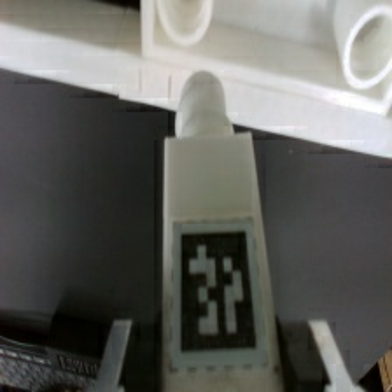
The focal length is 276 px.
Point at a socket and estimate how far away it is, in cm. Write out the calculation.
Position in the image: (181, 18)
Endpoints: (161, 23), (209, 23)
Size in pixels = 209 - 161 = 48 px
Real size ≈ 2.8 cm
Distance = focal length * real size / size in pixels = 276 * 2.8 / 48 = 16.1 cm
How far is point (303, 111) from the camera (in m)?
0.19
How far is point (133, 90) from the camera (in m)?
0.19
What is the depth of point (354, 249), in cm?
29.6
